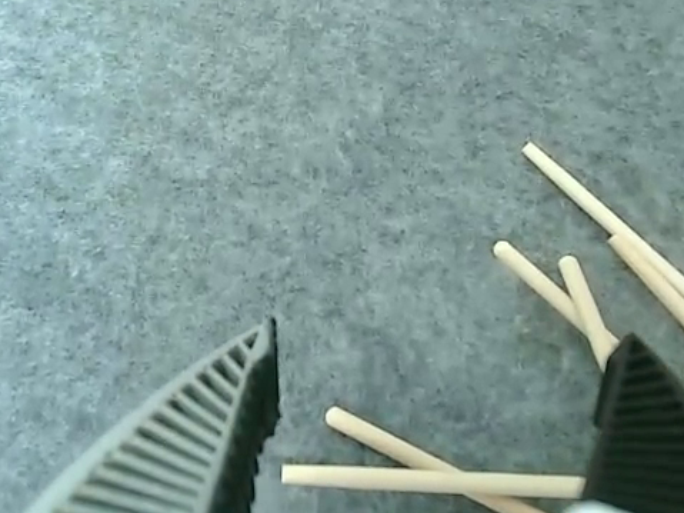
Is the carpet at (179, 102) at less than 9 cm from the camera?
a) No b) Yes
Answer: a) No
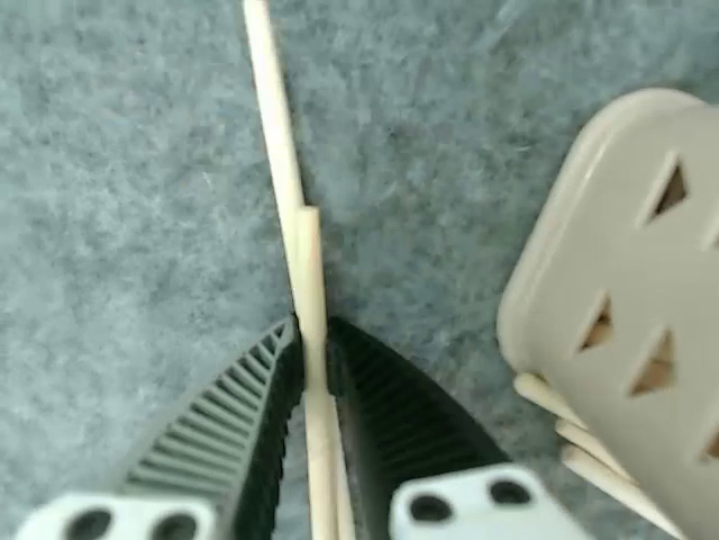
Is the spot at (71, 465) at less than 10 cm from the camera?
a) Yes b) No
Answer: b) No
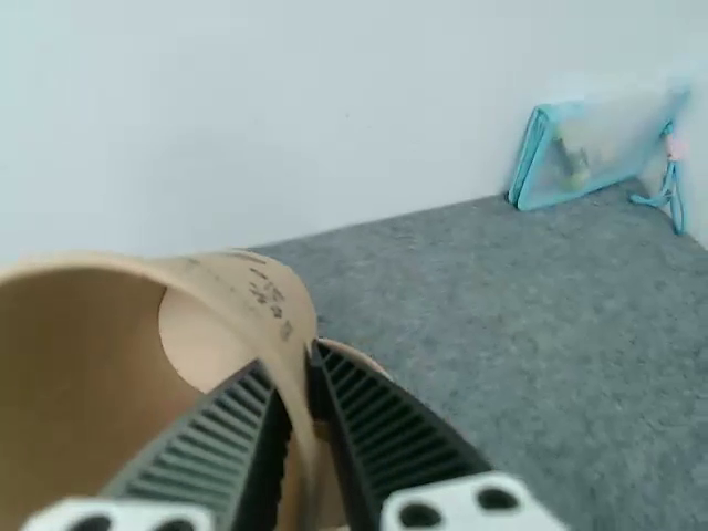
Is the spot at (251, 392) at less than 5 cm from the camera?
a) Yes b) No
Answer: b) No
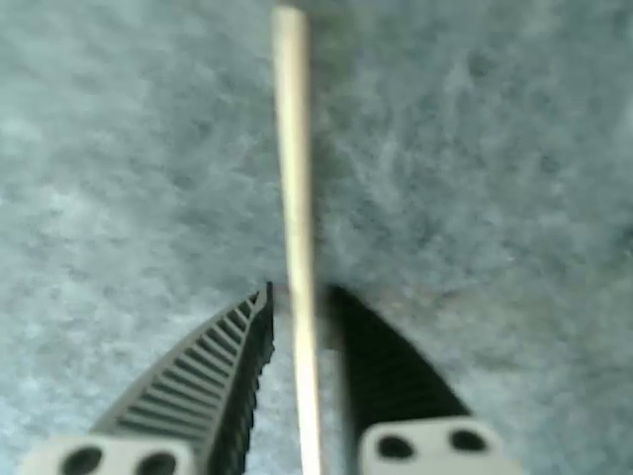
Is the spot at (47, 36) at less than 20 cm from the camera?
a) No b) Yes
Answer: b) Yes
